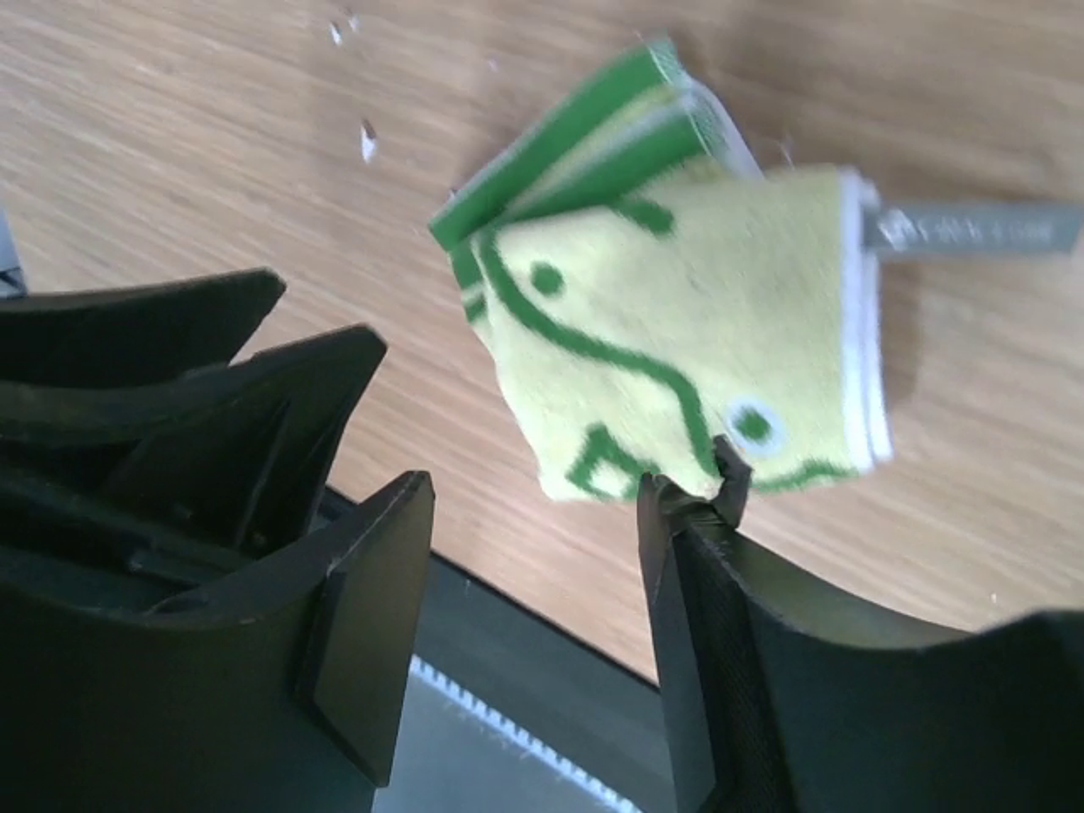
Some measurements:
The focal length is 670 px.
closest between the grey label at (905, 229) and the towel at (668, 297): the grey label
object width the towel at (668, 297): 12.6 cm
